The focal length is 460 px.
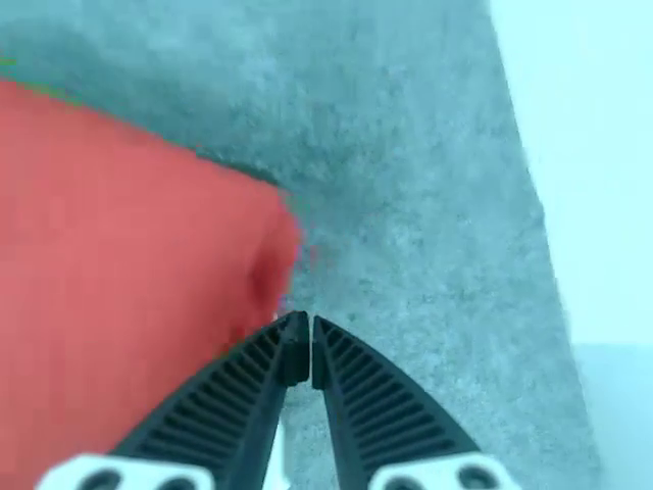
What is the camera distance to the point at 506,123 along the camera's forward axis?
1.065 feet

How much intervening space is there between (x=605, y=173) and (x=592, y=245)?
54mm

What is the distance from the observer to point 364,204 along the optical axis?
273 mm

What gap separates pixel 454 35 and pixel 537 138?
9.5 centimetres

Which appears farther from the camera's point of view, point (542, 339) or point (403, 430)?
point (542, 339)

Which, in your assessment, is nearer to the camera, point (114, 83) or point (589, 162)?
point (114, 83)

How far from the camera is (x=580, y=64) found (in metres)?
0.343

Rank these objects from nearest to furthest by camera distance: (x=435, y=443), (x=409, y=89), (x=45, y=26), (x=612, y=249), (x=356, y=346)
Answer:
(x=435, y=443), (x=356, y=346), (x=45, y=26), (x=409, y=89), (x=612, y=249)

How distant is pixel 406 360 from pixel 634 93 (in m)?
0.250

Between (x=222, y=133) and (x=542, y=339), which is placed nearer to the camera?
(x=222, y=133)

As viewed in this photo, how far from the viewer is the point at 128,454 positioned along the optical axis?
7.7 centimetres

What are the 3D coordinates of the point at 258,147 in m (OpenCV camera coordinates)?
(-0.042, -0.053, 0.250)

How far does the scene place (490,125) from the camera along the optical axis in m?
0.319

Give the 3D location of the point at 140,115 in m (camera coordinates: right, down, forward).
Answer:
(-0.097, -0.064, 0.227)

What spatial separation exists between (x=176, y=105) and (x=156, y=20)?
0.044 m

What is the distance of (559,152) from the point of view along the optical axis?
343mm

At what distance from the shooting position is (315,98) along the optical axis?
10.48 inches

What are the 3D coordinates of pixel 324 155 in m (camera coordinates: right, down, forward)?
(-0.007, -0.052, 0.265)

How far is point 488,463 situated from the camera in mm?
76

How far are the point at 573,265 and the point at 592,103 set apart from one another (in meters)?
0.121

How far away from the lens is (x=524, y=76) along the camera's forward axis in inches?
13.21

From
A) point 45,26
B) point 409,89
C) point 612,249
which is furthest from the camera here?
point 612,249

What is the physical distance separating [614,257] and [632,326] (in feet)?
0.166
